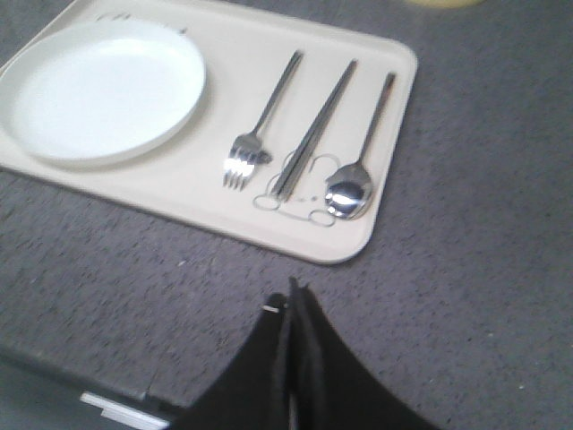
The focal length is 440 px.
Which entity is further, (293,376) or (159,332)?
(159,332)

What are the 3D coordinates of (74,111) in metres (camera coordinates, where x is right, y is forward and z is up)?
(-0.189, 0.403, 0.084)

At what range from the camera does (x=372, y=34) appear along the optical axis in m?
0.487

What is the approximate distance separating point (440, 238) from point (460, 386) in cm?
10.7

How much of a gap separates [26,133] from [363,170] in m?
0.291

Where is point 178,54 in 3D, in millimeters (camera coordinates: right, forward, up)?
(-105, 444, 151)

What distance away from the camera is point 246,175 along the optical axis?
1.208 feet

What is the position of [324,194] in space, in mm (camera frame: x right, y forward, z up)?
(33, 359, 8)

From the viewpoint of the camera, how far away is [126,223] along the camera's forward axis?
0.339 metres

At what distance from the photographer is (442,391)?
0.273 metres

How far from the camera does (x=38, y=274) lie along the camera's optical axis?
313 mm

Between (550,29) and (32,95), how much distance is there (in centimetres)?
54.9

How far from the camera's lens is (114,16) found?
1.612ft

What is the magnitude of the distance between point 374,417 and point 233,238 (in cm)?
27.6

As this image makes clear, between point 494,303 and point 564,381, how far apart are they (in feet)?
0.196

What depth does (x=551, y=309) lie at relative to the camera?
30.5 centimetres

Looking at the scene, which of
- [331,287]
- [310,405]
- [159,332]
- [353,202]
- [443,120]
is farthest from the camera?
[443,120]

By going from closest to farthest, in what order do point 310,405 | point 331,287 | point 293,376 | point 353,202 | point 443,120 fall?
point 310,405 < point 293,376 < point 331,287 < point 353,202 < point 443,120

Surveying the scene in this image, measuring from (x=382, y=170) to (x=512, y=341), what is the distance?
0.156 m

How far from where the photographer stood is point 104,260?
12.61 inches

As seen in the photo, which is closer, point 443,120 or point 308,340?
point 308,340

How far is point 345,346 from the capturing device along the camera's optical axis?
0.087 metres

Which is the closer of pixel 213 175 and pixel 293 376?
pixel 293 376
